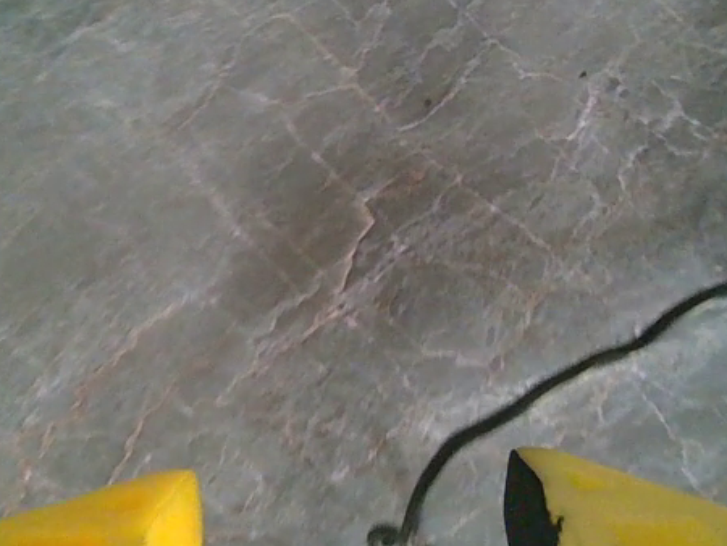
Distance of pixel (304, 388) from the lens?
~5.3 inches.
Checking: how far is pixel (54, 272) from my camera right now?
~5.1 inches.
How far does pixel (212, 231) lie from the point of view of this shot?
~4.9 inches.
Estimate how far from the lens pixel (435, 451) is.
~5.4 inches.
